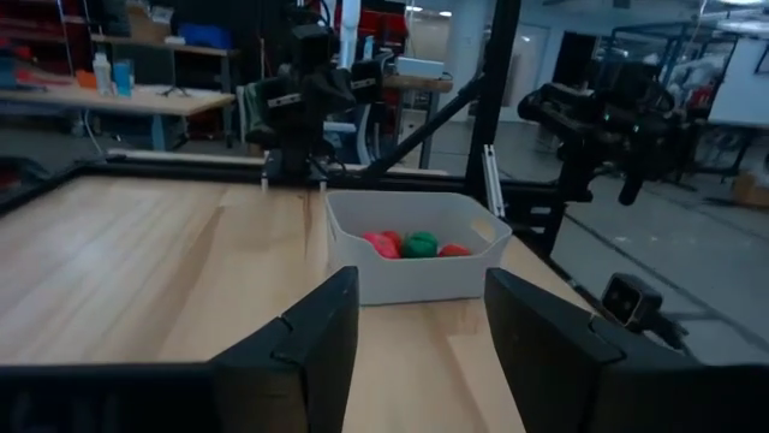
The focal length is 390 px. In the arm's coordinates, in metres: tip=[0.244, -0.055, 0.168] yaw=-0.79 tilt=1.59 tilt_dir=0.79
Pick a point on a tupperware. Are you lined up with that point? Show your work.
Tupperware: at (413, 279)
Where the gripper would land if it went straight down: below the image
Gap right in the image ≈ 0.033 m
Gap up in the image ≈ 0.270 m
Image right, in the arm's axes = (cos(yaw), sin(yaw)) = (cos(-0.79), sin(-0.79)) = (0.704, -0.710)
Image up, in the arm's axes = (-sin(yaw), cos(yaw)) = (0.710, 0.704)
Move = gap right × image right + gap up × image up = 0.033 × (0.704, -0.710) + 0.270 × (0.710, 0.704) = (0.215, 0.167) m
Target = tip + move = (0.244, -0.055) + (0.215, 0.167) = (0.459, 0.112) m
Distance to move = √(0.215² + 0.167²) = 0.272 m
Lined up (within 0.02 m)? 0.272 ≥ 0.02, so no
